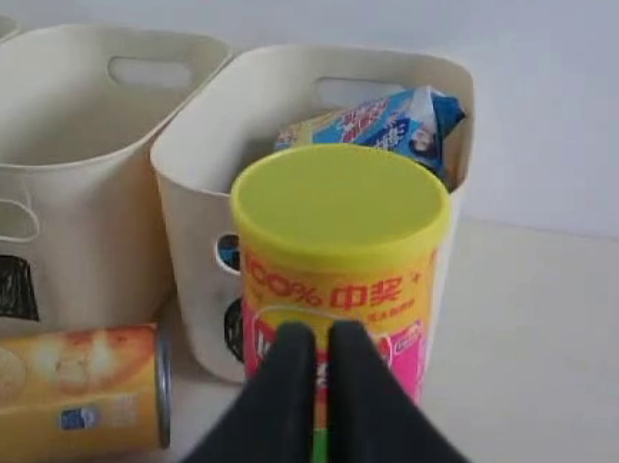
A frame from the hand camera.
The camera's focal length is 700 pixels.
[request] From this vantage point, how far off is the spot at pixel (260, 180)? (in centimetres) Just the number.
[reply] 23.6
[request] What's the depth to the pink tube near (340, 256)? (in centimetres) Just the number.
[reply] 20.0
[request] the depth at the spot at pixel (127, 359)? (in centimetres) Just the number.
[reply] 38.1
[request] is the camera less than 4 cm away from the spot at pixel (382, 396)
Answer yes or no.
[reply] no
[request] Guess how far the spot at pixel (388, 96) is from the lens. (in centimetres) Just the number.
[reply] 56.1
